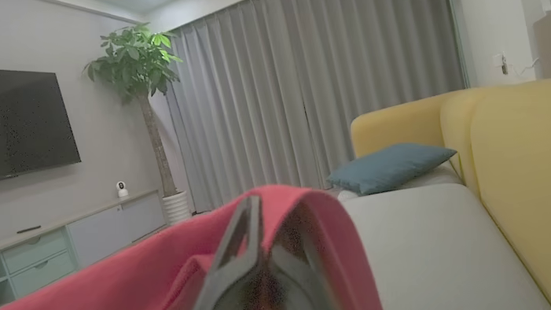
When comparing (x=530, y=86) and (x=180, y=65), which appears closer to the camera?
(x=530, y=86)

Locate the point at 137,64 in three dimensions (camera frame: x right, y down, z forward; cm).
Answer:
(-125.0, -81.7, 349.9)

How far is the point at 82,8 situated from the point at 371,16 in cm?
262.9

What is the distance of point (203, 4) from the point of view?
4.138 m

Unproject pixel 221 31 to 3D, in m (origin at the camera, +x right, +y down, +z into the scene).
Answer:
(-0.575, -1.302, 4.143)

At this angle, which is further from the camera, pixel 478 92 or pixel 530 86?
pixel 478 92

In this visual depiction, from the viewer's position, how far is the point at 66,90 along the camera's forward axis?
3.101 meters

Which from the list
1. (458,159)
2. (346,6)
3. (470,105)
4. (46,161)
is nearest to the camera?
(470,105)

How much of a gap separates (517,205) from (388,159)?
0.998 m

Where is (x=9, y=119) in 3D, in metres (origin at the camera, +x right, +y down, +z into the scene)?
(-1.765, -0.233, 2.498)

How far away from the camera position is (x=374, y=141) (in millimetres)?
2913

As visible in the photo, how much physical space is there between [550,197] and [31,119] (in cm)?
297.1

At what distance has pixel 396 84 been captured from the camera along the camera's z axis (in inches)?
144.47

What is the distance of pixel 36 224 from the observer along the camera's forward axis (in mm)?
2557

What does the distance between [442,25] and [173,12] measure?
2.722m

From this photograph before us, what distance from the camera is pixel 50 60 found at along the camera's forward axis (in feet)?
9.954

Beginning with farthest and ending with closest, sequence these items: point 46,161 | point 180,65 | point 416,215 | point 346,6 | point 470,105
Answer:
point 180,65 → point 346,6 → point 46,161 → point 470,105 → point 416,215

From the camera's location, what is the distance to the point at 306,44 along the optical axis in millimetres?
3881

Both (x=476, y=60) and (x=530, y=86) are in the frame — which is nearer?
(x=530, y=86)

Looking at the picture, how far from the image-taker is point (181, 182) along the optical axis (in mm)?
4214

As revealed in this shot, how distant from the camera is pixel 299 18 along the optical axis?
12.714 ft

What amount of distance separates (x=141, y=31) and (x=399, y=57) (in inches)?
94.26

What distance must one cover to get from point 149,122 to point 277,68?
138.3 centimetres
